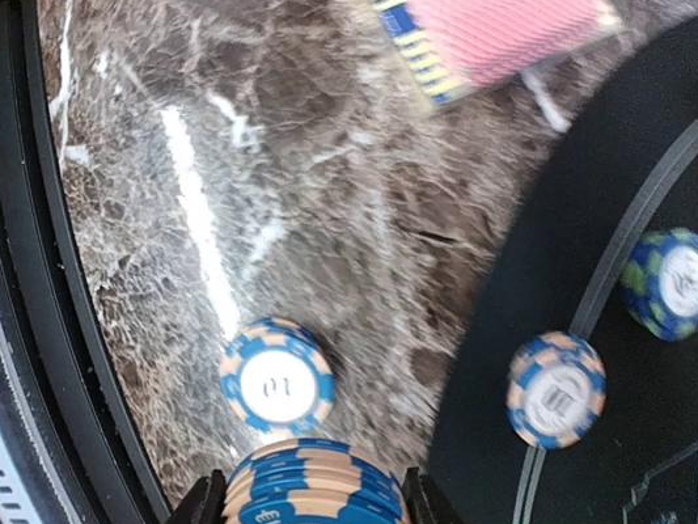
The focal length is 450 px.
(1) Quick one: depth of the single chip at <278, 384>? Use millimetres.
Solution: ~156 millimetres
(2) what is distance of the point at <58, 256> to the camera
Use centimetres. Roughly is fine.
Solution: ~17 centimetres
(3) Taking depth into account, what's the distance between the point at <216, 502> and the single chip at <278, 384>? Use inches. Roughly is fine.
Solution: ~3 inches
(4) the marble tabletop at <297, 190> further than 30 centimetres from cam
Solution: no
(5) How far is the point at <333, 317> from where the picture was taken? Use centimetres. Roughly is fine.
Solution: ~17 centimetres
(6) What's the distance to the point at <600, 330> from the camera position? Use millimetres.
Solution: ~163 millimetres
